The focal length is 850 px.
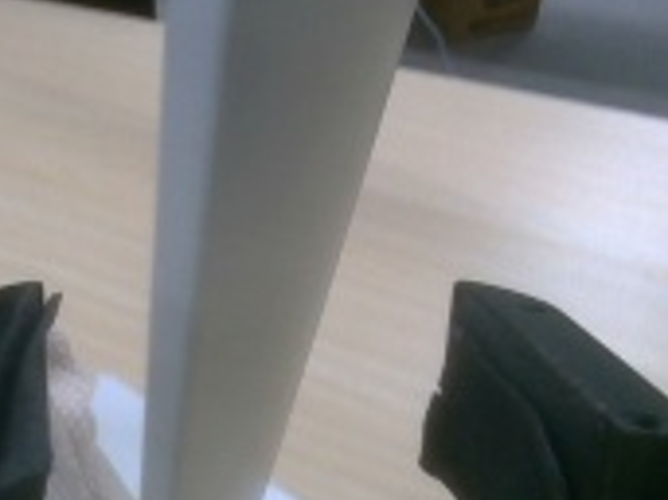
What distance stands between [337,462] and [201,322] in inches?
7.09

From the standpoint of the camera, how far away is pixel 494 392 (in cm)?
9.0

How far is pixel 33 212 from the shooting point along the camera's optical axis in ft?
1.31

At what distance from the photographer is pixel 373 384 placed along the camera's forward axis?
0.32 m

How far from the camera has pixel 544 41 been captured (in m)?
1.99

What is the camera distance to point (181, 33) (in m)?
0.09

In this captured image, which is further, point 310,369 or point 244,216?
point 310,369

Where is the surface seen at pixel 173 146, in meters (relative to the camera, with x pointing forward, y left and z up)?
(0.102, 0.020, 0.013)

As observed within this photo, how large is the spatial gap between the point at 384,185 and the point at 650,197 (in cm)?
11.7

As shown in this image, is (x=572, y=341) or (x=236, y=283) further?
(x=236, y=283)

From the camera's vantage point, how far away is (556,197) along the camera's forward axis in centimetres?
41.5

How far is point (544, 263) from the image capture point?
0.38 m

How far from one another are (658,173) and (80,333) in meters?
0.28

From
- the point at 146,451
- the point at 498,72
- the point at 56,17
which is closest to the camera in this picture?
the point at 146,451

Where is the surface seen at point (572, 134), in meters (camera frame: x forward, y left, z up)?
(0.458, -0.116, 0.057)

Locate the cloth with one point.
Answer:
(76,408)

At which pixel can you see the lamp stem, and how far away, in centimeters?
(283, 115), 10.7 centimeters

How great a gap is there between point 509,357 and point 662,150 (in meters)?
0.39

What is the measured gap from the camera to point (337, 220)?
0.459 feet
